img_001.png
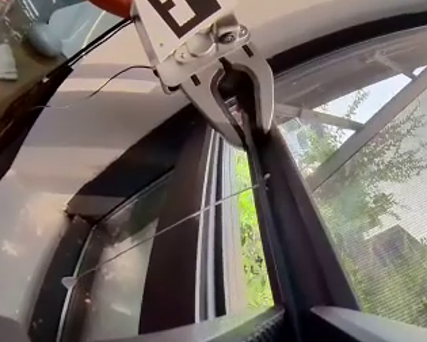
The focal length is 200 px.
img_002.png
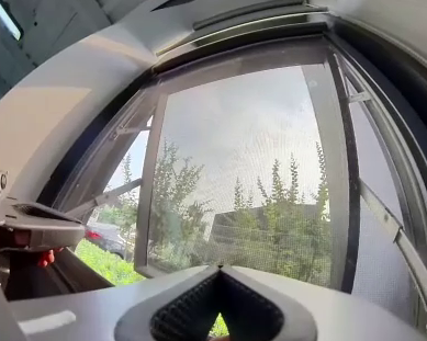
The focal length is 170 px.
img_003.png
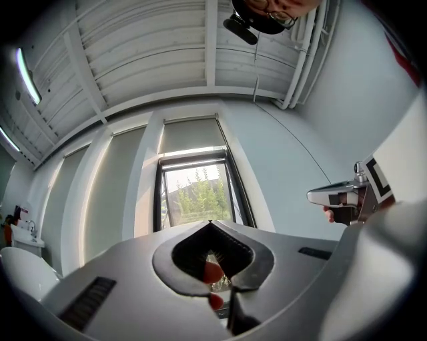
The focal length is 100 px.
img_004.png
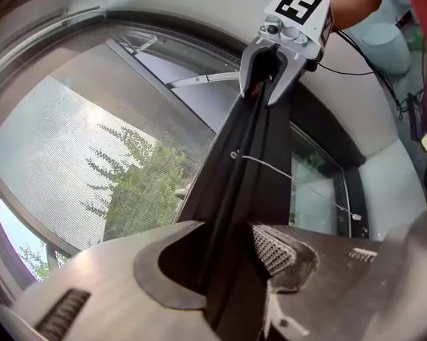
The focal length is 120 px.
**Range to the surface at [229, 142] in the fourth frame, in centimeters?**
About 12.8 cm

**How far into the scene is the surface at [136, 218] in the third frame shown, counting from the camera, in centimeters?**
About 45.4 cm

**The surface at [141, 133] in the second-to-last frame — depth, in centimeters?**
About 109.8 cm

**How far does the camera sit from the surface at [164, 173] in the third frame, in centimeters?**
About 98.7 cm

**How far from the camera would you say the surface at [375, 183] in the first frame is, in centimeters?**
About 39.5 cm

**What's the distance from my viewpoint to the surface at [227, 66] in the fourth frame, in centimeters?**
About 30.2 cm

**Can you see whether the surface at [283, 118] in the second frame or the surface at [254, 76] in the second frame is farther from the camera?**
The surface at [254, 76] in the second frame

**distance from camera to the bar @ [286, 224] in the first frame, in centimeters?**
About 12.1 cm

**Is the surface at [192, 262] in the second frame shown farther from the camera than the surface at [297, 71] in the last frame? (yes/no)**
Yes

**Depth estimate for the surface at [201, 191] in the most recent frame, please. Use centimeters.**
About 11.1 cm

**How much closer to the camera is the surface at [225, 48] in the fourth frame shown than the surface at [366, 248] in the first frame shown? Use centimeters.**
8.9 cm

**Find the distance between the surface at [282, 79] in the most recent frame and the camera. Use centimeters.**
About 13.4 cm

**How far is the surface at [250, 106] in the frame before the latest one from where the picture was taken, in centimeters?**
About 118.3 cm

